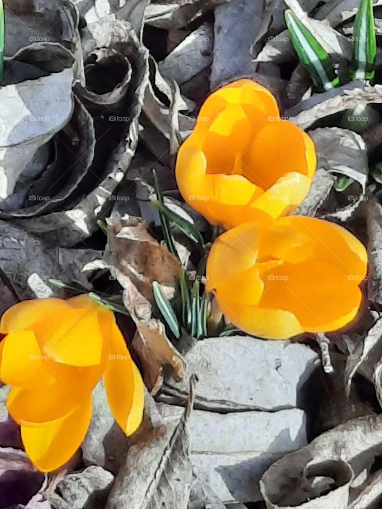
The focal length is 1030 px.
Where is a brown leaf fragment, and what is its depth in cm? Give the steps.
Pixel: (138, 294)
Edge pixels: (127, 221), (160, 385)
Size in pixels = √((160 - 127)² + (385 - 221)²) = 167 px
Physical size ≈ 4.4 cm
Depth = focal length · physical size / size in pixels = 1030 · 4.4 / 167 = 27.1 cm
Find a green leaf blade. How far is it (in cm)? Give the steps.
Pixel: (311, 54)
Edge pixels: (285, 11), (332, 87)
Size in pixels = √((332 - 285)² + (87 - 11)²) = 89 px
Physical size ≈ 2.5 cm
Depth = focal length · physical size / size in pixels = 1030 · 2.5 / 89 = 28.9 cm
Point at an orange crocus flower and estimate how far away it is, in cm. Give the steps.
Pixel: (287, 276)
Edge pixels: (206, 278), (365, 275)
Size in pixels = √((365 - 206)² + (278 - 275)²) = 159 px
Physical size ≈ 3.8 cm
Depth = focal length · physical size / size in pixels = 1030 · 3.8 / 159 = 24.6 cm
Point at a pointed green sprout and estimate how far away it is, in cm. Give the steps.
Pixel: (164, 220)
Edge pixels: (153, 169), (176, 257)
Size in pixels = √((176 - 153)² + (257 - 169)²) = 91 px
Physical size ≈ 2.4 cm
Depth = focal length · physical size / size in pixels = 1030 · 2.4 / 91 = 27.2 cm
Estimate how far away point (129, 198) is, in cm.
29.1
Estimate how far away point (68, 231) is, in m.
0.288
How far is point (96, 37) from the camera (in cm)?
28.8
